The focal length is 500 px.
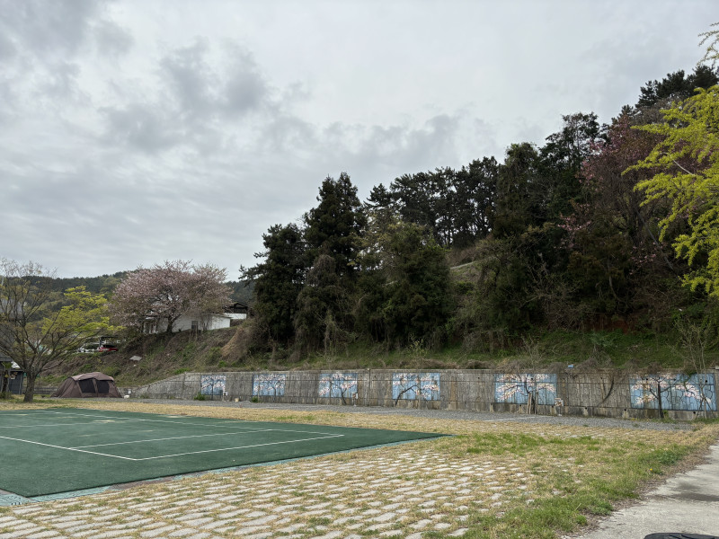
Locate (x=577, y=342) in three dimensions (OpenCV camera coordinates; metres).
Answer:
(9.40, 3.16, 21.45)

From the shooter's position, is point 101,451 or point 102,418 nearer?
point 101,451

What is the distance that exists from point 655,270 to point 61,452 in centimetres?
2172

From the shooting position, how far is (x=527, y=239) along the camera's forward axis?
2355 centimetres

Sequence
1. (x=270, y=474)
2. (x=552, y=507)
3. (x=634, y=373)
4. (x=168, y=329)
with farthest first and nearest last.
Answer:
(x=168, y=329) > (x=634, y=373) > (x=270, y=474) > (x=552, y=507)

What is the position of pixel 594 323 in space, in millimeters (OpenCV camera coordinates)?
(10346, 2394, 21906)

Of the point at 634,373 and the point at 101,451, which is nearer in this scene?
the point at 101,451

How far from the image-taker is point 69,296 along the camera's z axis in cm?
2948

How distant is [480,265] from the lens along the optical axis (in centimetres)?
2522

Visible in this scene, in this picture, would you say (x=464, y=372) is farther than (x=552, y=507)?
Yes

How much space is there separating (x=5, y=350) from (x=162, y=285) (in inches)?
727

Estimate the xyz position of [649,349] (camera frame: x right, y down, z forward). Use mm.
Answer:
(11203, 3074, 19234)

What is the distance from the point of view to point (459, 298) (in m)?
27.2

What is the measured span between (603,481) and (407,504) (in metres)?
2.38

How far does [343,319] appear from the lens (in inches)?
1254

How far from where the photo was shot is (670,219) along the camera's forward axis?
8266 mm

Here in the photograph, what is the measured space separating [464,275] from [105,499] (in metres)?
27.7

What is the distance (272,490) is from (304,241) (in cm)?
3103

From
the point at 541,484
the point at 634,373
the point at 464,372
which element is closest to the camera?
the point at 541,484

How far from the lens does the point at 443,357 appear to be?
2488 cm

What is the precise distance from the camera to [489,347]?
78.6 feet

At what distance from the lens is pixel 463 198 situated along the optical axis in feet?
142

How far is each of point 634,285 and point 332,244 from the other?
18.2 meters
